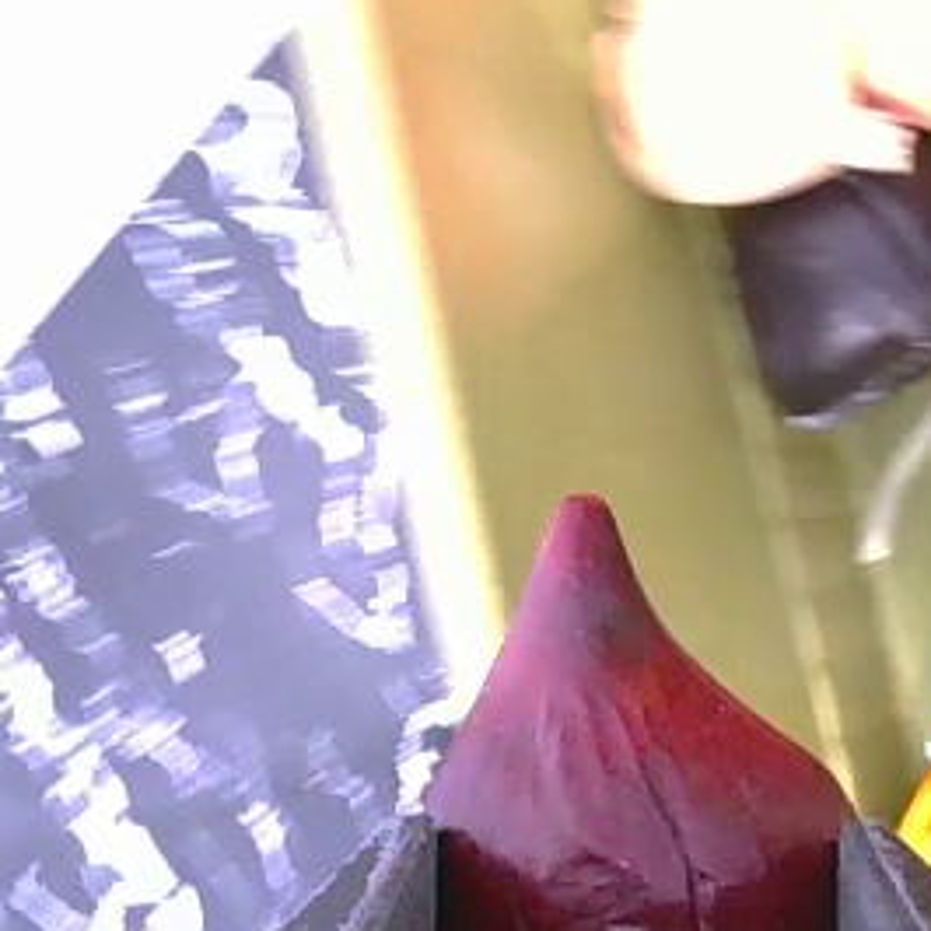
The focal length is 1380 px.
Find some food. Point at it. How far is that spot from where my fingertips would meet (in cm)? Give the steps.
Where the fingertips would meet: at (641, 851), depth ≈ 14.9 cm
Food: at (638, 841), depth ≈ 13.4 cm
Ahead = object depth - fingertip depth = 13.4 - 14.9 = -1.5 cm
Right of the fingertips ≈ 0.0 cm
Down from the fingertips ≈ -0.3 cm
Total distance = √(ahead² + right² + down²) = √((-1.5)² + 0.0² + (-0.3)²) = 1.5 cm
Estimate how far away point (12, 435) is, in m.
0.497
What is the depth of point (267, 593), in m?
0.452
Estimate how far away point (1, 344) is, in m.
0.489
